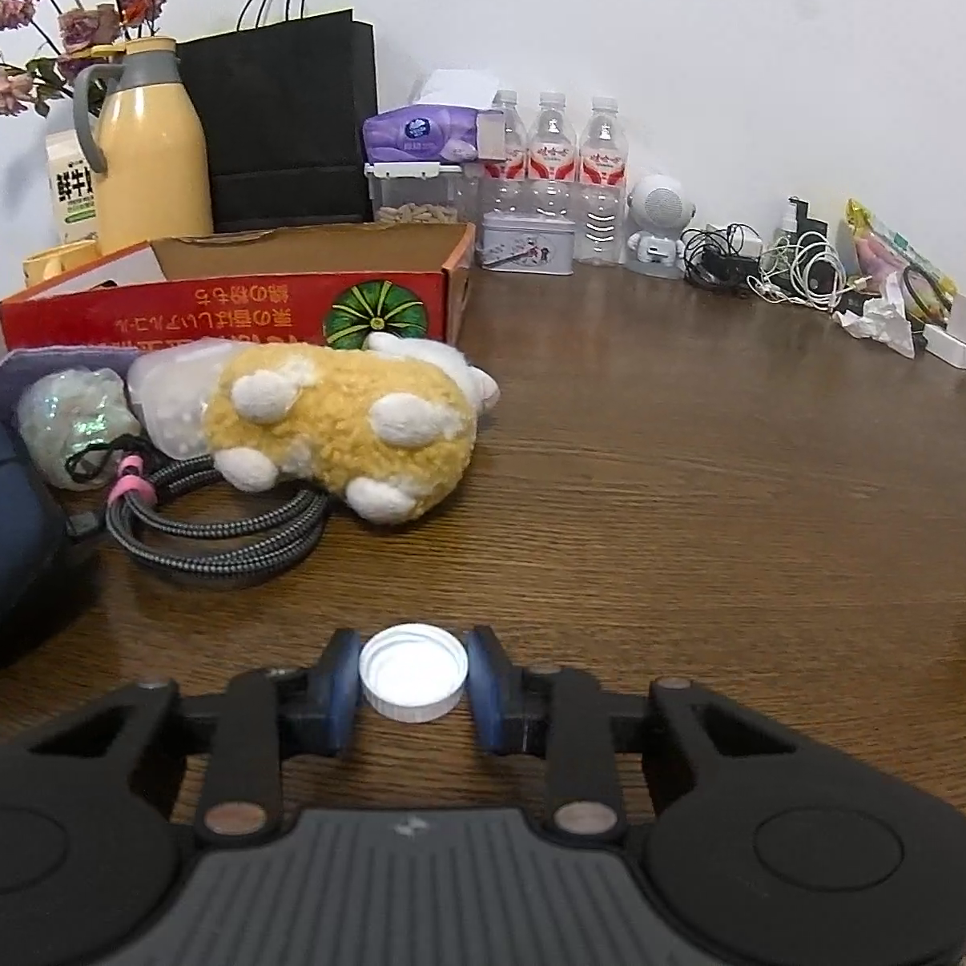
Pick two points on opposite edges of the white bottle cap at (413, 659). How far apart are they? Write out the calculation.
Physical size ≈ 2.5 cm
Edges: (413, 623), (413, 723)
Size in pixels = 723 - 623 = 100 px
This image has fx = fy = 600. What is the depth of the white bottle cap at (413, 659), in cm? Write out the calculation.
Distance = focal length × physical size / size in pixels = 600 × 2.5 / 100 = 15.0 cm
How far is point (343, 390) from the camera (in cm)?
20.3
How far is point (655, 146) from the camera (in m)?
0.63
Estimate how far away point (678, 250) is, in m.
0.67
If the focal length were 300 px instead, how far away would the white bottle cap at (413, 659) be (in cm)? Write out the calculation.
Distance = focal length × physical size / size in pixels = 300 × 2.5 / 100 = 7.5 cm
